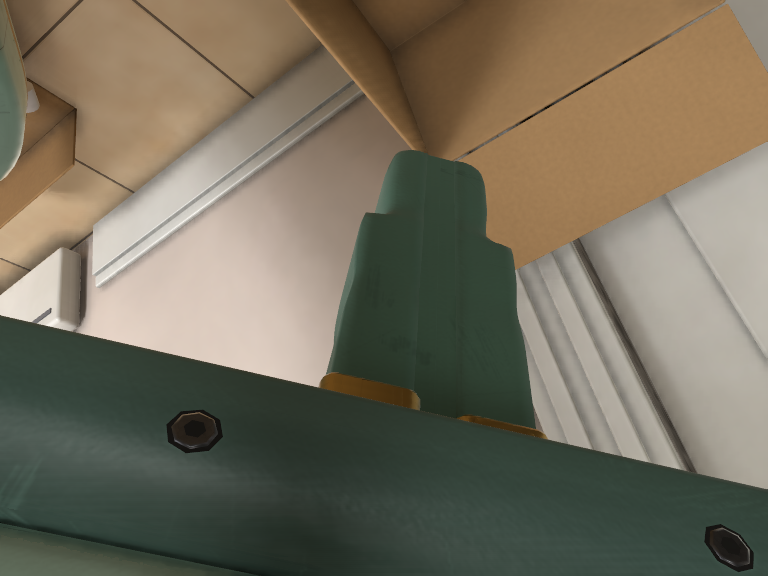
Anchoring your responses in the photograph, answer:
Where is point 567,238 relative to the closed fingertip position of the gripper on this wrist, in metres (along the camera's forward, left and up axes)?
(0.500, -0.165, 0.027)

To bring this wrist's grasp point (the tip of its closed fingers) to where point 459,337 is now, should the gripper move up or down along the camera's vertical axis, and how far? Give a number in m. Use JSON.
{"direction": "down", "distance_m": 0.027}

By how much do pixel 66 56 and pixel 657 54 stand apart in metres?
0.83

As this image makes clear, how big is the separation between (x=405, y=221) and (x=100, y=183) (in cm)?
122.4

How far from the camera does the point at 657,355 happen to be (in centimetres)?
64.1

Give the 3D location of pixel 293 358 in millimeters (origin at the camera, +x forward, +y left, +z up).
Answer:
(891, 118, -92)

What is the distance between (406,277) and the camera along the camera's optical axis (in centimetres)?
10.7

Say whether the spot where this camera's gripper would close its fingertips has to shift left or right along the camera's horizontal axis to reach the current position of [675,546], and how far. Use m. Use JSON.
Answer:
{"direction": "right", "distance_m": 0.017}

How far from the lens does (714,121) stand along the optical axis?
1.983 ft

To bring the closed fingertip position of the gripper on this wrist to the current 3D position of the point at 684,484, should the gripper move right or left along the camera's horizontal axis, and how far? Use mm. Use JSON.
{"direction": "right", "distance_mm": 21}

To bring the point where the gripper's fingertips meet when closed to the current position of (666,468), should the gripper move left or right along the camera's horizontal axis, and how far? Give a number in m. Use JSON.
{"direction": "right", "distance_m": 0.019}

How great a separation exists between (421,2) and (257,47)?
0.40 metres

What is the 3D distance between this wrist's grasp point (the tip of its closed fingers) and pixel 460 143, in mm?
551

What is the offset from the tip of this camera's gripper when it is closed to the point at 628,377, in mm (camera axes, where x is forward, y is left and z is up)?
(466, -211, -101)

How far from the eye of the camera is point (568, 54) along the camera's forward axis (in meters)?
0.66

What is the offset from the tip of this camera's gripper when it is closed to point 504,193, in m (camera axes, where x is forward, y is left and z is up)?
(0.516, -0.108, 0.072)

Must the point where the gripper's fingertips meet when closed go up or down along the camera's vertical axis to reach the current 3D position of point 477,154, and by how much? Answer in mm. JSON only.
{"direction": "up", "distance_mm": 111}

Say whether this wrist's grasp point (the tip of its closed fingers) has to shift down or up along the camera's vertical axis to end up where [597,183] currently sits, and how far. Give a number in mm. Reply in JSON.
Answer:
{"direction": "up", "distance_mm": 77}

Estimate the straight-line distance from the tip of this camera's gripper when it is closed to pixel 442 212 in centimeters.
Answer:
2.5

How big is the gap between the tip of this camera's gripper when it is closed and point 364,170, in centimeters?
81.0
